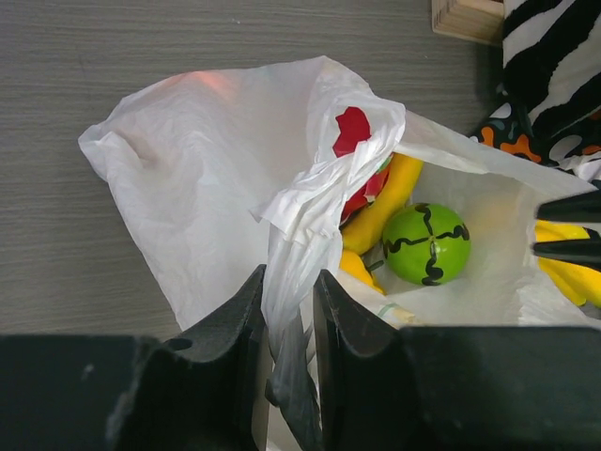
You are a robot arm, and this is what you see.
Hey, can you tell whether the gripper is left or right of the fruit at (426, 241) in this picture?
Left
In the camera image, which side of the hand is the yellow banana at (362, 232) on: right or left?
Right
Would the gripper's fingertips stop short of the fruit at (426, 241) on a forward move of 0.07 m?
Yes
